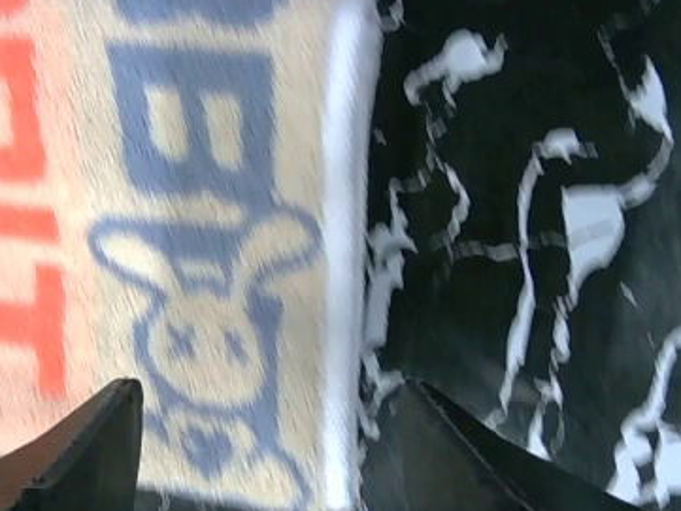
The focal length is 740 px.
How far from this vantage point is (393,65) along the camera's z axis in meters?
0.18

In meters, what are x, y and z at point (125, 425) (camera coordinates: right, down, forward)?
(-0.039, 0.031, 0.130)

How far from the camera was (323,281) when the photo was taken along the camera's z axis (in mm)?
174

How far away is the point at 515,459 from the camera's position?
0.10 metres

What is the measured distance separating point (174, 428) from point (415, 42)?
0.11m

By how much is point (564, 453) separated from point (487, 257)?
5.3 cm

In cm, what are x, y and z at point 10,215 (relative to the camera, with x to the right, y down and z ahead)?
(-8.4, -1.0, 18.3)

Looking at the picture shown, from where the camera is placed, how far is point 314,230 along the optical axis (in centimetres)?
17.1

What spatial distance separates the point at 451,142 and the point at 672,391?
0.08m

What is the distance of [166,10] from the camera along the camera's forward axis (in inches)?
6.40

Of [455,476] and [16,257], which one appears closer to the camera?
[455,476]

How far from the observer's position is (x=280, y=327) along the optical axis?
178 millimetres

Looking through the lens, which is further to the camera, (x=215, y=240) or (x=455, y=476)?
(x=215, y=240)

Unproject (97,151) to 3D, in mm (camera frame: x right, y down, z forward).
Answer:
(-58, -25, 174)

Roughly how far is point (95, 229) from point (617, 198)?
124mm

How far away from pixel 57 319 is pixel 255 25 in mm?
90

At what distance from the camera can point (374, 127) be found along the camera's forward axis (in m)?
0.18

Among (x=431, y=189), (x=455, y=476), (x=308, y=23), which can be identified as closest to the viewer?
(x=455, y=476)

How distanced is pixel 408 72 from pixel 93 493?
0.390 feet

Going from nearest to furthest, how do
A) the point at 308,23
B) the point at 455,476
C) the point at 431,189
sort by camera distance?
the point at 455,476, the point at 308,23, the point at 431,189

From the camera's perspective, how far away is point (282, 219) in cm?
17.1

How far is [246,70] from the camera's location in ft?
0.53

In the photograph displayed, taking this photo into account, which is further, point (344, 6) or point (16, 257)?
point (16, 257)
